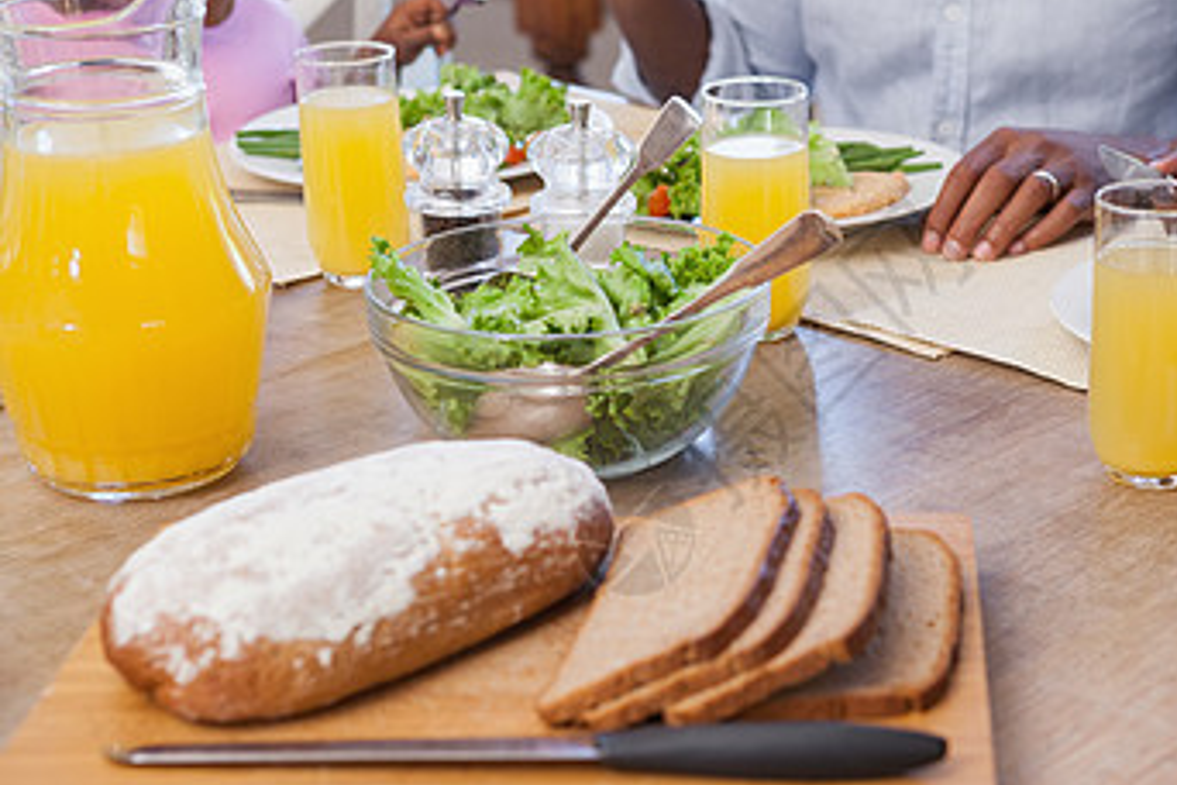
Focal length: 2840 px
Given the knife with black handle and the plate with food @ (483, 101), the farther one from the lens is the plate with food.
The camera sees the glass of orange juice @ (1154, 332) at a depth of 1.35m.
From the viewpoint of this photo, the round loaf of bread is 1.15m away.
A straight line from the plate with food @ (483, 101) to the bowl of salad greens @ (559, 321) would be 0.63m long.
From the glass of orange juice @ (1154, 332) to the round loaf of bread @ (352, 576) it is 0.42m.
